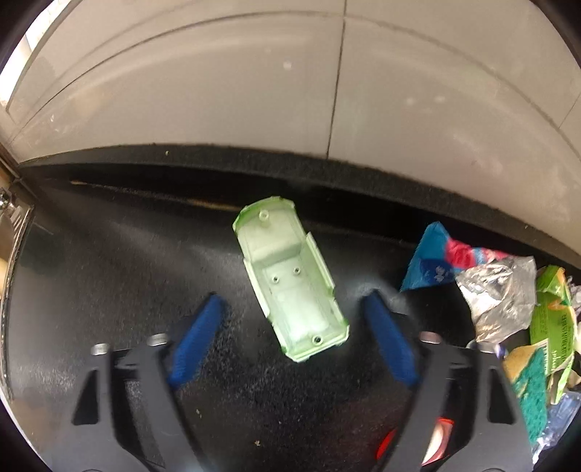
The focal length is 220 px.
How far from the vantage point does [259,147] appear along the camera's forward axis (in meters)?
0.10

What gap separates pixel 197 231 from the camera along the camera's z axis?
14.4 cm

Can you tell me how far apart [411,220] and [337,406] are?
11.3 cm

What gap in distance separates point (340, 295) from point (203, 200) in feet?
0.35

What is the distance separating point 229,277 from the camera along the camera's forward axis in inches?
5.13

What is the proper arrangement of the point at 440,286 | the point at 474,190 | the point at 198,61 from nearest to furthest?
the point at 198,61 < the point at 474,190 < the point at 440,286

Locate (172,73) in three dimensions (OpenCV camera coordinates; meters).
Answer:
(-0.051, -0.070, 0.067)

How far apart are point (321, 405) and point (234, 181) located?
0.438 feet

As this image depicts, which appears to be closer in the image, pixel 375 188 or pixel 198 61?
pixel 198 61

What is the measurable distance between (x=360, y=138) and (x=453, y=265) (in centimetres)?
7.3

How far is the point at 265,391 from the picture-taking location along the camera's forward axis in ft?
0.33

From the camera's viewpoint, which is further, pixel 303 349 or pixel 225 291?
pixel 225 291

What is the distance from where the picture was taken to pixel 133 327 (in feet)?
0.38

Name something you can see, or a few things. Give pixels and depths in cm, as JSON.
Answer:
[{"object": "pale green plastic toy-car shell", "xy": [291, 277], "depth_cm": 10.7}, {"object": "black countertop", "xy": [109, 276], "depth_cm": 12.9}]

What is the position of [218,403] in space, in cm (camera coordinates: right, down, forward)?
(-4.2, 9.9, 9.7)

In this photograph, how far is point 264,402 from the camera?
3.89 inches

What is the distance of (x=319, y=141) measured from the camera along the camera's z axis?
9.2 centimetres

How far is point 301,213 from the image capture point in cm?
12.8
